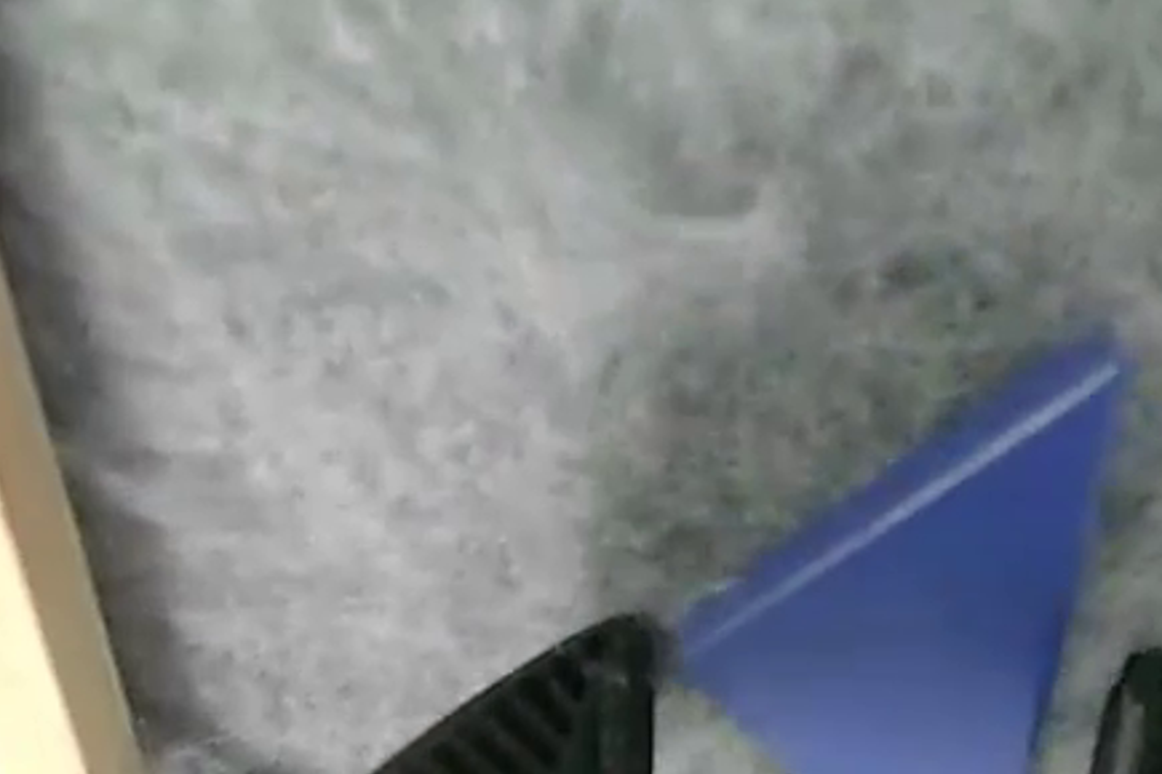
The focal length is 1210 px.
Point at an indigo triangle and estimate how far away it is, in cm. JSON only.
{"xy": [941, 593], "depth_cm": 11.1}
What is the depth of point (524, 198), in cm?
9.5
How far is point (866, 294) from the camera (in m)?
0.097
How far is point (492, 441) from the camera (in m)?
0.106
